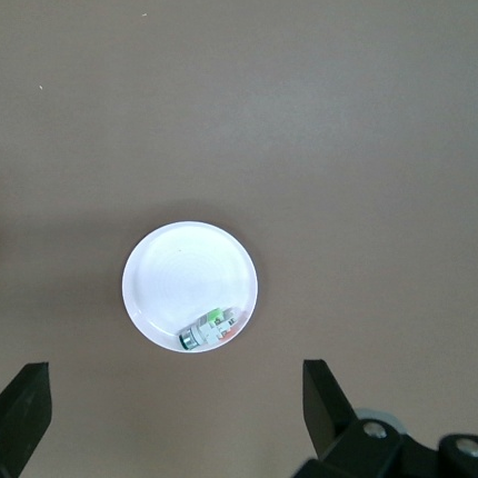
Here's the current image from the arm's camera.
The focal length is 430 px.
From the fingertips, the distance to the glossy round plate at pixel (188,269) comes to forty-four centimetres.
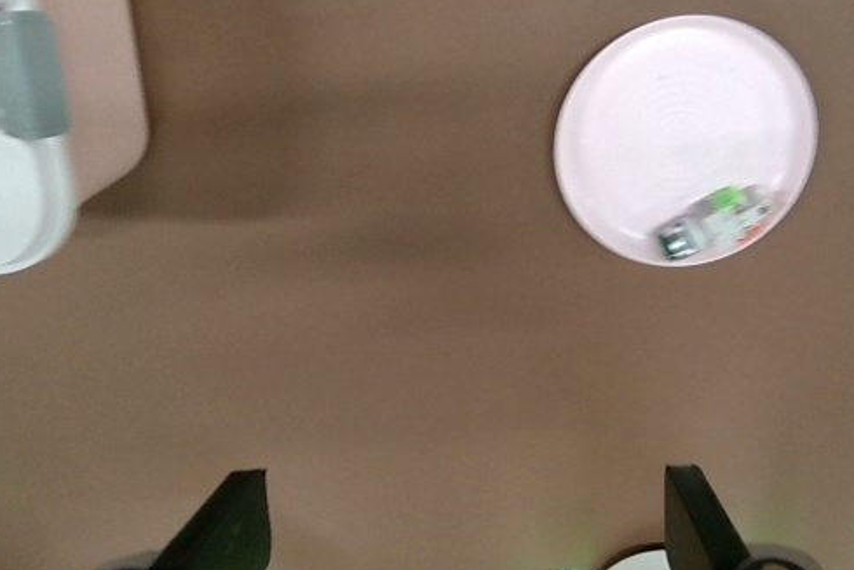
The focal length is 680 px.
From the fingertips, the distance to the glossy round plate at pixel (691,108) comes to thirty-nine centimetres.
